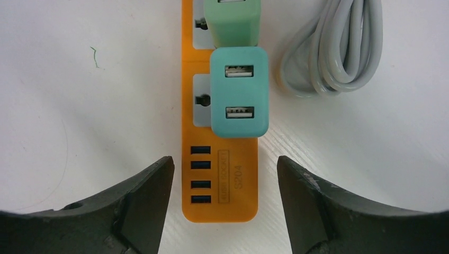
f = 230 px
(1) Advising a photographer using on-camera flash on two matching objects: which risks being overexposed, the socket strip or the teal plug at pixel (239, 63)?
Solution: The teal plug
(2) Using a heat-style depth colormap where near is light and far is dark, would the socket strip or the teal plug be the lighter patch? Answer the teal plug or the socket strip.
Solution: The teal plug
